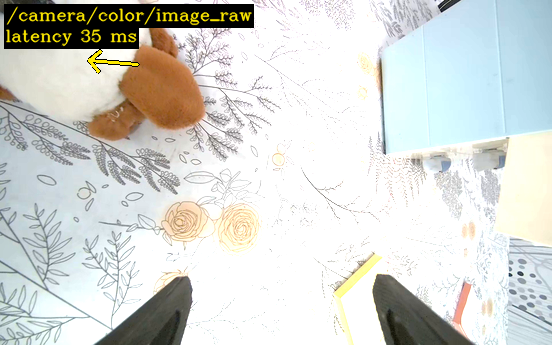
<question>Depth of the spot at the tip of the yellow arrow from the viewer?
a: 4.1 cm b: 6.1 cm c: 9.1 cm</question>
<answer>c</answer>
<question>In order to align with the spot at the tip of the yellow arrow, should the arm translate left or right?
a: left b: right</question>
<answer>a</answer>
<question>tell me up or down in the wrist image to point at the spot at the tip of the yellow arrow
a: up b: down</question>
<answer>a</answer>
